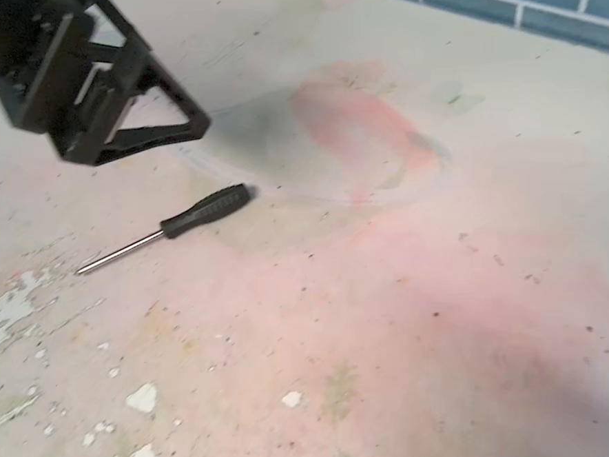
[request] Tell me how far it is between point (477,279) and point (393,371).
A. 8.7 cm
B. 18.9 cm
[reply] A
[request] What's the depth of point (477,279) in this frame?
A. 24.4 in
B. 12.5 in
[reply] B
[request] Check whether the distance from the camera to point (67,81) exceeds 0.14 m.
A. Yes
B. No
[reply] A
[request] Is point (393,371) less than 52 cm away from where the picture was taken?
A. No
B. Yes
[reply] B
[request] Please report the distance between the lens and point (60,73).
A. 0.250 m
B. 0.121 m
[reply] A
